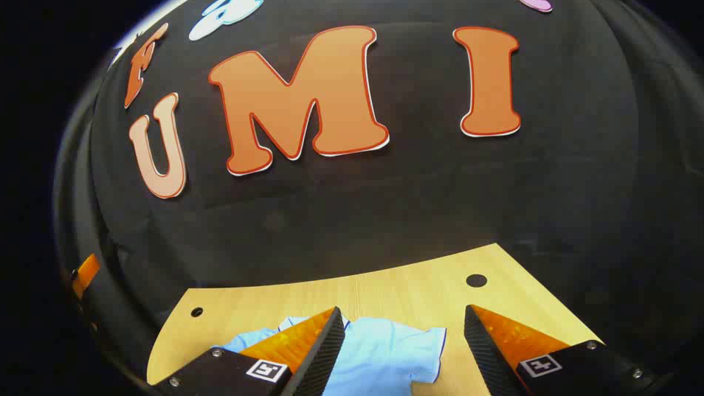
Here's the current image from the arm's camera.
### Give the depth of the wooden table at pixel column 396, row 292 relative to the camera. Give it in cm. Number only.
52.6

### I'm trying to figure out how much farther back the surface at column 398, row 107 is than the light blue shirt at pixel column 367, row 388. Any idea, in cm? Number only.
16.0

### please estimate depth for the surface at column 246, row 231
Give it in cm. Number only.
56.7

### what depth is the surface at column 291, row 175 at
Give it in cm. Number only.
49.7

### Which is closer: the surface at column 429, row 230, the surface at column 394, row 362?
surface at column 394, row 362

### Checking: how far is the surface at column 276, row 198 from my camera right now, in cm? Number only.
52.2

